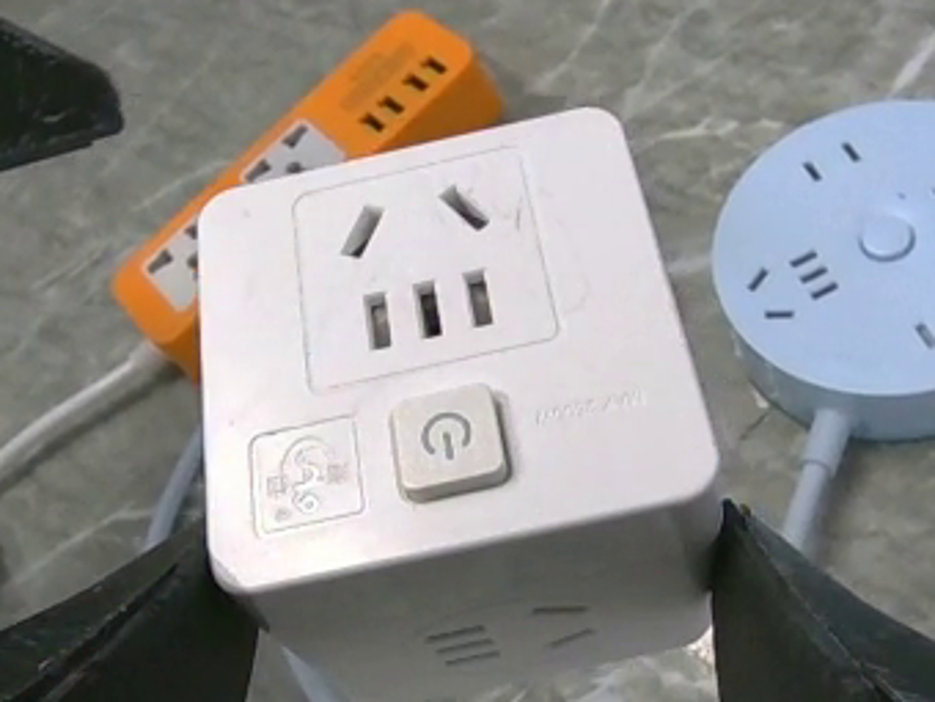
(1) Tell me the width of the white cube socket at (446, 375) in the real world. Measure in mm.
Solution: ~58 mm
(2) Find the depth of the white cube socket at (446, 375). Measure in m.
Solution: ~0.128 m
